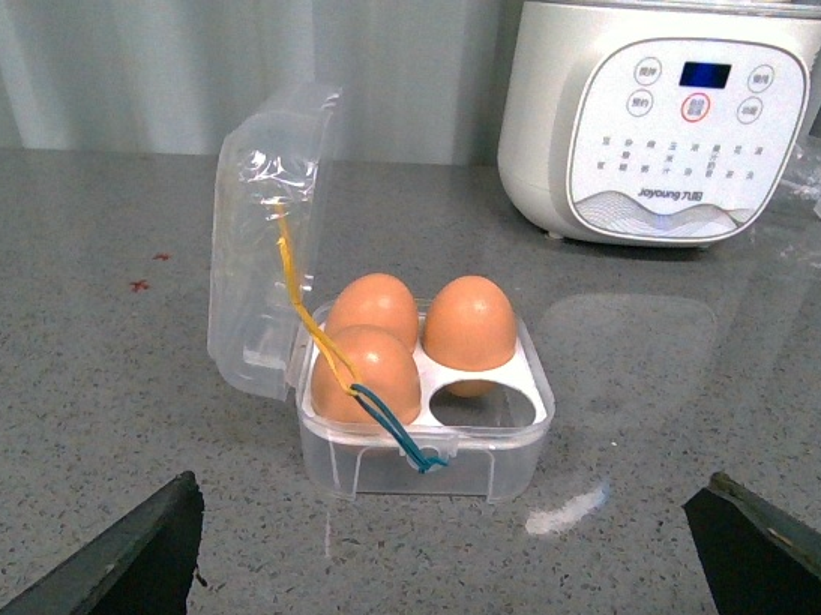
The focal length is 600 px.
The gripper's remaining advance to be level with the box near (x=424, y=428) is ten centimetres.
